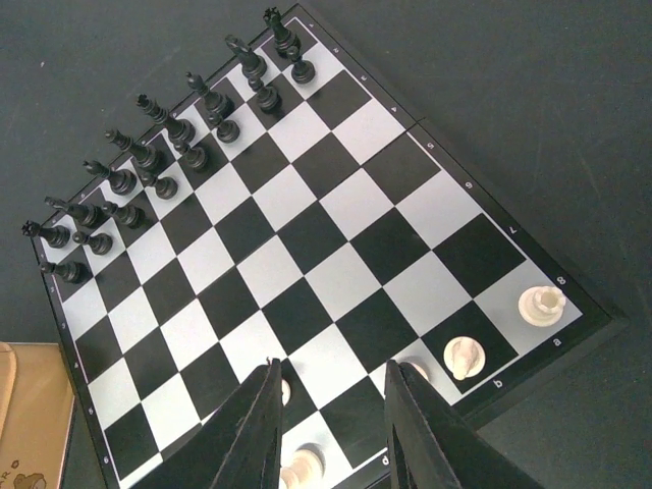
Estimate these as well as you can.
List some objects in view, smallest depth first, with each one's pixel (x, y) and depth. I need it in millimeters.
- white chess piece: [538, 306], 157 mm
- white chess piece: [465, 357], 174 mm
- chessboard: [335, 238], 223 mm
- brown cardboard box: [37, 394], 247 mm
- black chess piece: [303, 71], 253 mm
- black chess piece: [268, 97], 256 mm
- black chess piece: [227, 131], 261 mm
- black chess piece: [195, 158], 264 mm
- black chess piece: [285, 39], 266 mm
- black chess piece: [253, 65], 267 mm
- black chess piece: [166, 187], 267 mm
- black chess piece: [214, 101], 269 mm
- black chess piece: [131, 216], 272 mm
- black chess piece: [178, 129], 272 mm
- black chess piece: [101, 243], 274 mm
- black chess piece: [69, 272], 278 mm
- black chess piece: [147, 157], 279 mm
- black chess piece: [122, 181], 280 mm
- black chess piece: [88, 216], 285 mm
- black chess piece: [57, 236], 289 mm

